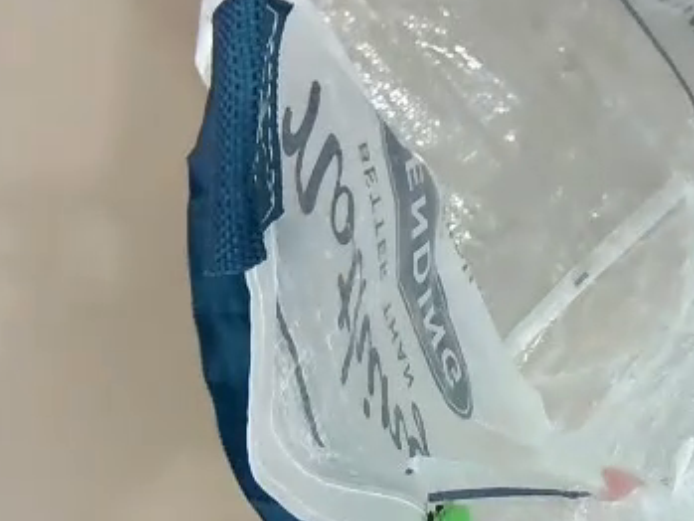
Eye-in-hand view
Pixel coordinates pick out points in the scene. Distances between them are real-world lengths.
pixel [16, 374]–pixel [10, 271] distance:
54mm
pixel [16, 241] z-depth:
348mm
estimated 3D distance, pixel [16, 241] to pixel [2, 283]:
23mm
